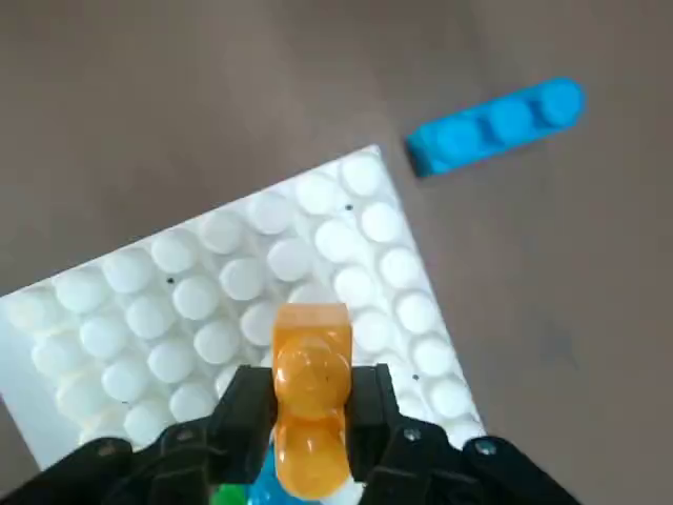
the spot at pixel [282, 384] vs the spot at pixel [38, 158] closest:
the spot at pixel [282, 384]
camera-to-spot at pixel [165, 33] distance:
0.265m
deeper of the spot at pixel [391, 284] and the spot at pixel [537, 338]:
the spot at pixel [537, 338]
further back: the spot at pixel [392, 343] or the spot at pixel [652, 345]:
the spot at pixel [652, 345]
straight-line distance the spot at pixel [391, 284] to the spot at pixel [38, 158]:
0.248m
